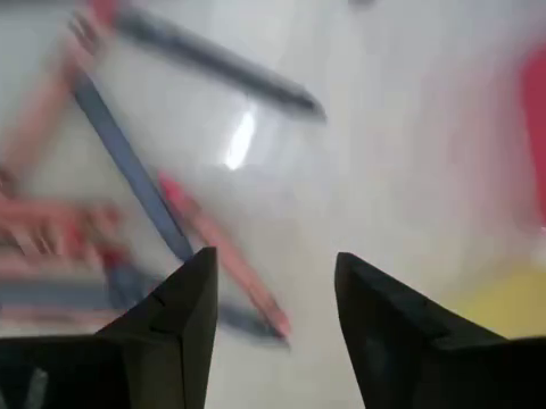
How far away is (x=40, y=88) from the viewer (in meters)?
0.125

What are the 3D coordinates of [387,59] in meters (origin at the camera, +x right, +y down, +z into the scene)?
(0.052, -0.067, 0.175)

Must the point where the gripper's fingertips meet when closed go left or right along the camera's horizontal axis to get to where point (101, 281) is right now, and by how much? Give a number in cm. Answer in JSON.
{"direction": "left", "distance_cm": 6.7}

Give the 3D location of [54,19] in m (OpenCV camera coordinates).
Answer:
(-0.078, -0.066, 0.124)

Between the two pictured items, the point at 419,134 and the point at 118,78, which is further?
the point at 419,134

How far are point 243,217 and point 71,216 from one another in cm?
6.8

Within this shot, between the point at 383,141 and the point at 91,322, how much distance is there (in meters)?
0.151

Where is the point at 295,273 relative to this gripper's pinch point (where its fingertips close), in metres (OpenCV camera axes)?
(0.009, 0.012, 0.059)

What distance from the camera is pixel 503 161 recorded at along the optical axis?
20.7 centimetres

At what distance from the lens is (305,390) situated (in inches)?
6.92

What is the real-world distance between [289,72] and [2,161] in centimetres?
11.7

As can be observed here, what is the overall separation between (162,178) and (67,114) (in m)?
0.042

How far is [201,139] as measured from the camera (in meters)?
0.148

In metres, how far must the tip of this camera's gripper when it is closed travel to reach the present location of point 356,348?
0.032

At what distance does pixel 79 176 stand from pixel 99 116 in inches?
0.94

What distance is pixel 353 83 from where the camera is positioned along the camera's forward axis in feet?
0.559

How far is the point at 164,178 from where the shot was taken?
14.4 centimetres

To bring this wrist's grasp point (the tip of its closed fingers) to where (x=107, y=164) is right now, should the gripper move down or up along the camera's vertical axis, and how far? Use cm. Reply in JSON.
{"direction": "up", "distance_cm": 3.4}

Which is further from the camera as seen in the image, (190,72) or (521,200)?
(521,200)

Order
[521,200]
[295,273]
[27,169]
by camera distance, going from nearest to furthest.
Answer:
[27,169], [295,273], [521,200]

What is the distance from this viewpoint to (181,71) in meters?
0.142

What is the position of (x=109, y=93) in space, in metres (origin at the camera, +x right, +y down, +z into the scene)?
(-0.062, -0.042, 0.134)

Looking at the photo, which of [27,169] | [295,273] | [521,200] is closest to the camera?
[27,169]

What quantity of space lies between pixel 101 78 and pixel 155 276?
0.079m

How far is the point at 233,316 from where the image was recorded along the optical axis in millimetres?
159

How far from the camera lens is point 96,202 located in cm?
13.5

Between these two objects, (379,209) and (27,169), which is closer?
(27,169)
